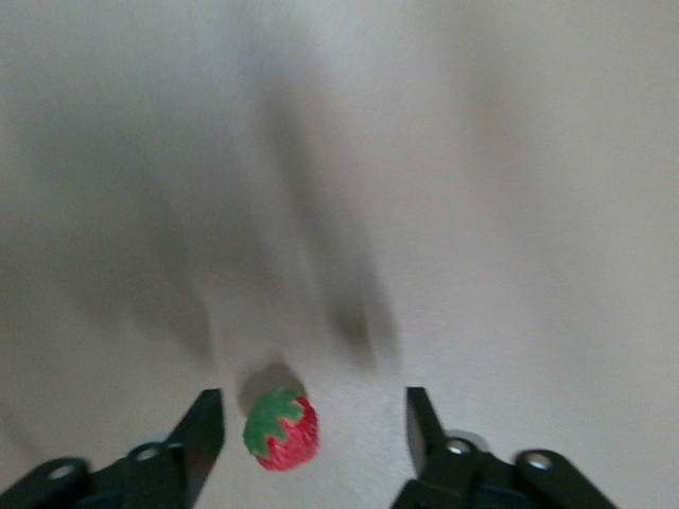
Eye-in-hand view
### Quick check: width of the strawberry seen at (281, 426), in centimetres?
Roughly 3.1 cm

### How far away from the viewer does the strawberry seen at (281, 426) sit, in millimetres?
Roughly 168 mm

